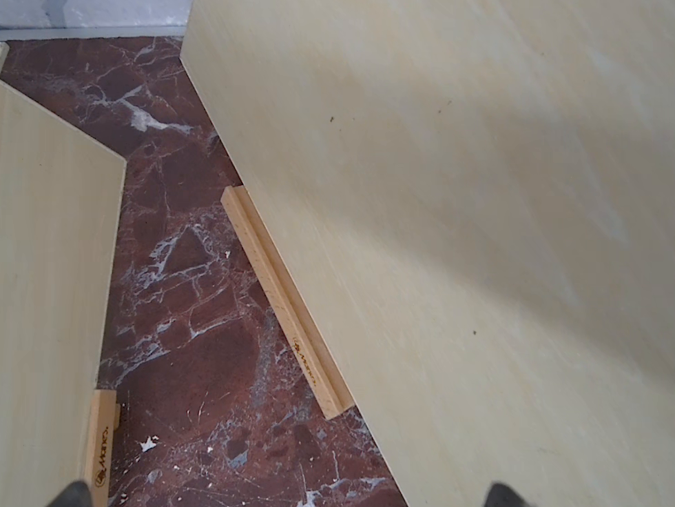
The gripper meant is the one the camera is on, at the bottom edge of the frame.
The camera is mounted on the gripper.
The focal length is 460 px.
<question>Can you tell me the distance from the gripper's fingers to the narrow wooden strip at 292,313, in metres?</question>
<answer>0.27</answer>
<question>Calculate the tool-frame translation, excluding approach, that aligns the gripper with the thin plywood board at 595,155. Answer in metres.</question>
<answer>0.12 right, 0.04 up</answer>
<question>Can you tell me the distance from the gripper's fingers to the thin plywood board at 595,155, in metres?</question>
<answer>0.16</answer>
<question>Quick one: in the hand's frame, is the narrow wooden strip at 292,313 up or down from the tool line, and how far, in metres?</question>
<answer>0.12 down</answer>
